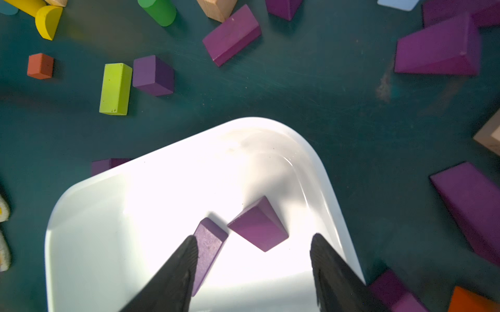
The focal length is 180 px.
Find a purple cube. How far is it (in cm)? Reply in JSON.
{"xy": [238, 30], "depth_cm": 18.3}
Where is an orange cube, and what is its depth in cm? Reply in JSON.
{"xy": [45, 65], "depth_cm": 26.7}
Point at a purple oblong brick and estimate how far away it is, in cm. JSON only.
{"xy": [151, 74], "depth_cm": 18.9}
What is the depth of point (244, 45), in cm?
19.4
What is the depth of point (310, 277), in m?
0.158
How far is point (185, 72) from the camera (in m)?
0.212
